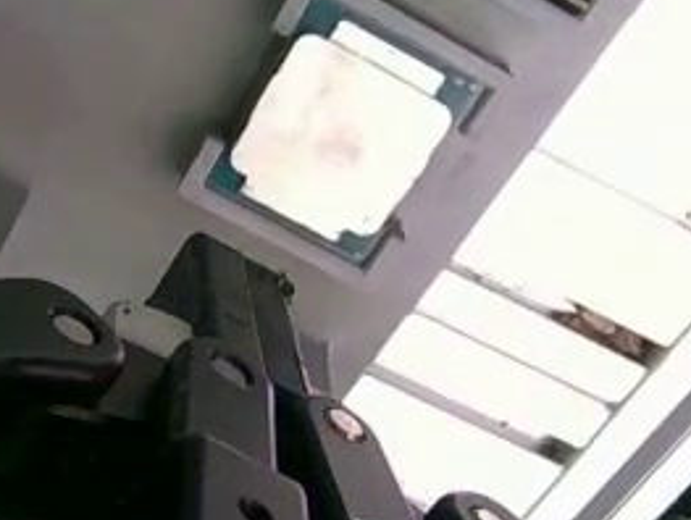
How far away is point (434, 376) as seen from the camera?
0.316 m

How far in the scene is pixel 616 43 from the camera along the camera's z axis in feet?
0.908

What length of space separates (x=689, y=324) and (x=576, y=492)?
0.064m

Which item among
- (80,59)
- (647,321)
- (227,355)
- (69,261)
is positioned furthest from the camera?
(647,321)

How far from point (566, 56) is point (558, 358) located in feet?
0.298

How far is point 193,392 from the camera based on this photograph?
4.52 inches

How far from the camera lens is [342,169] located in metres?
0.262

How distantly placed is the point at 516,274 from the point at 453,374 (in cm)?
3.6

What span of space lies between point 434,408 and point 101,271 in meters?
0.109

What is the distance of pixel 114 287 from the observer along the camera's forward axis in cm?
28.9

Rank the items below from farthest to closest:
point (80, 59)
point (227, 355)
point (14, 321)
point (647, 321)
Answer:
point (647, 321) > point (80, 59) > point (227, 355) > point (14, 321)

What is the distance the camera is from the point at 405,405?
32.0cm

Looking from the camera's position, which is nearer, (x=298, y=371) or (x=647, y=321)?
(x=298, y=371)

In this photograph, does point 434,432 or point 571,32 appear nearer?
point 571,32

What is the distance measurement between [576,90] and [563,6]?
1.64 inches

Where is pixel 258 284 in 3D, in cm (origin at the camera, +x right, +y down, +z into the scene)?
(-1.4, 0.4, 16.3)

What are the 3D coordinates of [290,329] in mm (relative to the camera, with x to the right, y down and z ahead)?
(-8, 10, 156)

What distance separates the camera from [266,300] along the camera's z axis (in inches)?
6.25

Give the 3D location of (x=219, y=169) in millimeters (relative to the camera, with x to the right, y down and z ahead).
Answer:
(-32, -23, 265)

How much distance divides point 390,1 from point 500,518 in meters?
0.162

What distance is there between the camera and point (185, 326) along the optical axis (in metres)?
0.142

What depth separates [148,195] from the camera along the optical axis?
278 millimetres

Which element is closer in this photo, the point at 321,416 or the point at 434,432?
the point at 321,416
